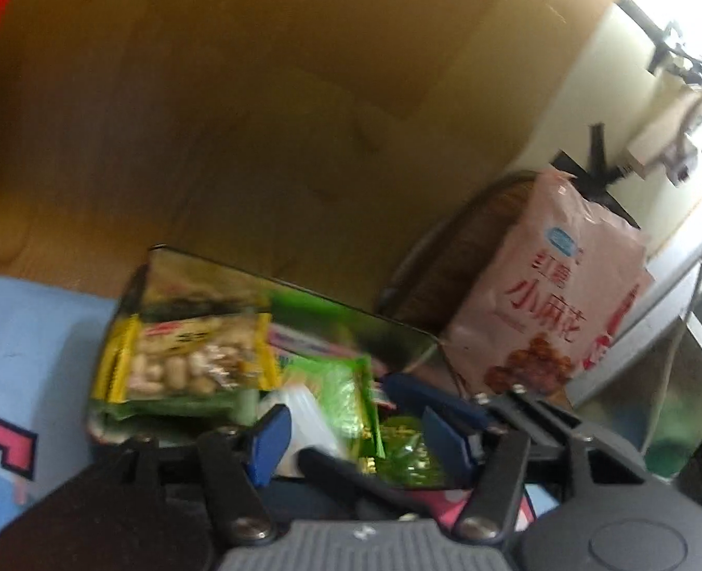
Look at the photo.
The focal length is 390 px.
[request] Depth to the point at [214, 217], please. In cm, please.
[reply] 26.4 centimetres
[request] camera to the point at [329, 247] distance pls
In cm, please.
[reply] 31.3 centimetres
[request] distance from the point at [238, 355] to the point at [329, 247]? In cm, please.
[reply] 14.5 centimetres
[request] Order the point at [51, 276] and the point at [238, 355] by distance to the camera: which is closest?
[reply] the point at [238, 355]
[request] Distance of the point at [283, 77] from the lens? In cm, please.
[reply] 20.3 centimetres
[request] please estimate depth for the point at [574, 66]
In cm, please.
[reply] 24.3 centimetres
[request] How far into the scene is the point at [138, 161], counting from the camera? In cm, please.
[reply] 21.7 centimetres
